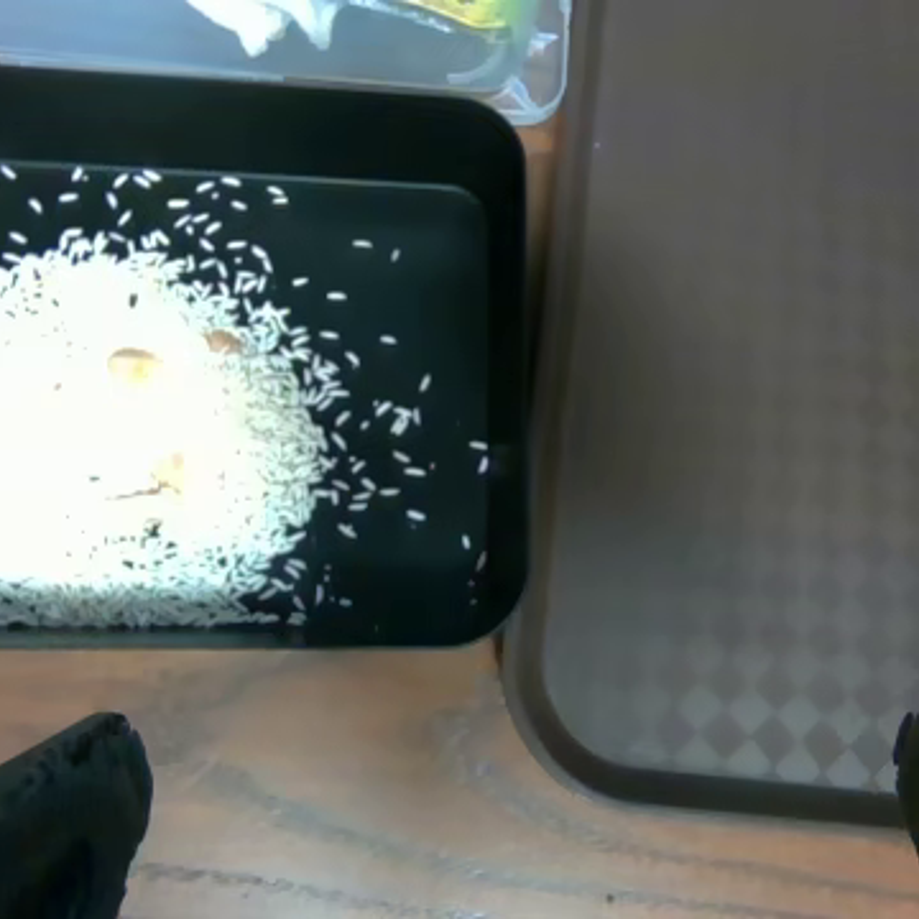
Question: Distance from the jaw tips to the black tray at (394, 167) along the approach axis?
Answer: 26.2 centimeters

Question: How far sideways must you move the gripper to be aligned with the black tray at (394, 167)?
Answer: left 4.7 centimeters

Question: To have my jaws aim straight at the black tray at (394, 167), which way in my camera view: up or down?
Answer: up

